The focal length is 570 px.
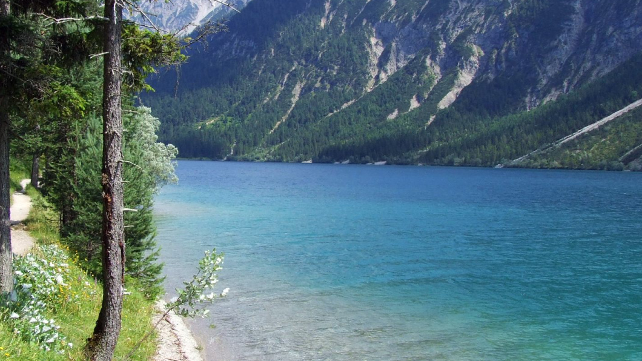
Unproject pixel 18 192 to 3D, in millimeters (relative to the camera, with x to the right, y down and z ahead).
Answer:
(-20661, 851, 37425)

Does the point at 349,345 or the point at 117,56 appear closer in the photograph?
the point at 117,56

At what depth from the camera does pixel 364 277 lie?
26634mm

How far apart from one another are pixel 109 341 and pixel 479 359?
10.6 meters

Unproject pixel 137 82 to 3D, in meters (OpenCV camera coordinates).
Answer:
(-3.38, -1.80, 10.12)

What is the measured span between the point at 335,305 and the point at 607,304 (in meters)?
10.7

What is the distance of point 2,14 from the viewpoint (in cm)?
945

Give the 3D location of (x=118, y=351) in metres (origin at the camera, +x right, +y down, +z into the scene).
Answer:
(-4.11, 3.43, 11.50)

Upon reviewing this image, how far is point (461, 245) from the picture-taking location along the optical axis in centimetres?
3792

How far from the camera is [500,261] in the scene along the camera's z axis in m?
32.1

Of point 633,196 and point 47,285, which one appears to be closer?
point 47,285

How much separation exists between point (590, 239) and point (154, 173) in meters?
30.2

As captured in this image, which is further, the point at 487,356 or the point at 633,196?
the point at 633,196

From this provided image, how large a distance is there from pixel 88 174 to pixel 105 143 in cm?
797

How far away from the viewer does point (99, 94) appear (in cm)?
2118

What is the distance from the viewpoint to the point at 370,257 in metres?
32.1

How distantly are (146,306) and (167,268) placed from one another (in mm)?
9964

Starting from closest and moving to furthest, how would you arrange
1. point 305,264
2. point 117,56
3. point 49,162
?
point 117,56, point 49,162, point 305,264

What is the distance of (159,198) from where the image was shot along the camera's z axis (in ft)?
209

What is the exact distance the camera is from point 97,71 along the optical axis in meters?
21.1

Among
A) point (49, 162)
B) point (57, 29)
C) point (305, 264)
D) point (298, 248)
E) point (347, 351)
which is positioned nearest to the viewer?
point (57, 29)

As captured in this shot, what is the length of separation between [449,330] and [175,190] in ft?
209

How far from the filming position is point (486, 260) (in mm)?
32370
